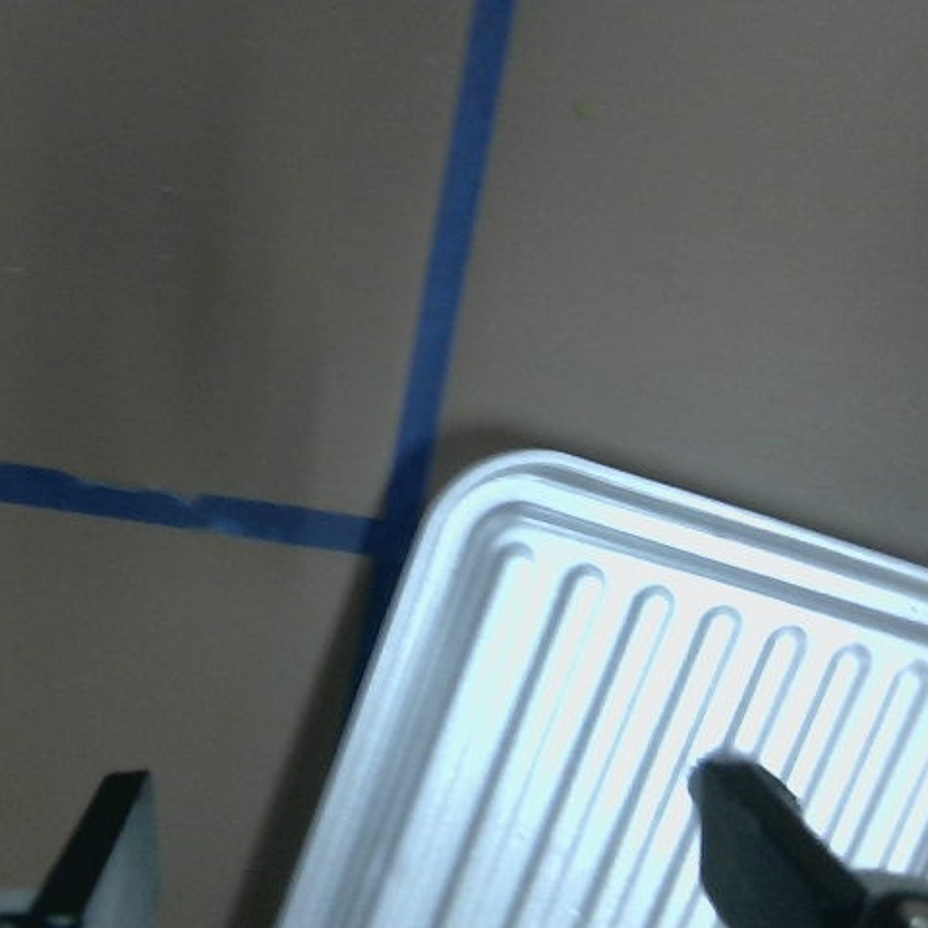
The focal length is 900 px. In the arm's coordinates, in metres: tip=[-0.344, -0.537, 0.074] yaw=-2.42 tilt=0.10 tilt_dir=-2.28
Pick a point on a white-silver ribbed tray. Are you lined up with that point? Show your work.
White-silver ribbed tray: at (598, 627)
Spot straight below the gripper: (379, 675)
Offset right in the image ≈ 0.058 m
Offset up in the image ≈ 0.007 m
Image right, in the arm's axes = (cos(yaw), sin(yaw)) = (cos(-2.42), sin(-2.42)) = (-0.751, -0.661)
Image up, in the arm's axes = (-sin(yaw), cos(yaw)) = (0.661, -0.751)
Move = offset right · image right + offset up · image up = 0.058 · (-0.751, -0.661) + 0.007 · (0.661, -0.751) = (-0.039, -0.044) m
Goal = tip + move = (-0.344, -0.537) + (-0.039, -0.044) = (-0.383, -0.581) m
Distance to move = √((-0.039)² + (-0.044)²) = 0.059 m
Lined up (within 0.02 m)? 0.059 ≥ 0.02, so no
